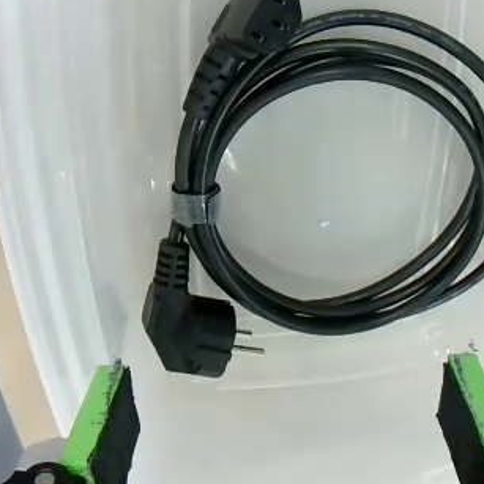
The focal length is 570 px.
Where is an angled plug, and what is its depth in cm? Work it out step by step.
Position in the image: (185, 330)
Edge pixels: (146, 300), (236, 318)
Size in pixels = √((236 - 146)² + (318 - 300)²) = 92 px
Physical size ≈ 4.0 cm
Depth = focal length × physical size / size in pixels = 570 × 4.0 / 92 = 24.8 cm
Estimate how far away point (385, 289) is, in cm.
27.5
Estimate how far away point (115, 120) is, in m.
0.22
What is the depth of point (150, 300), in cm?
23.9
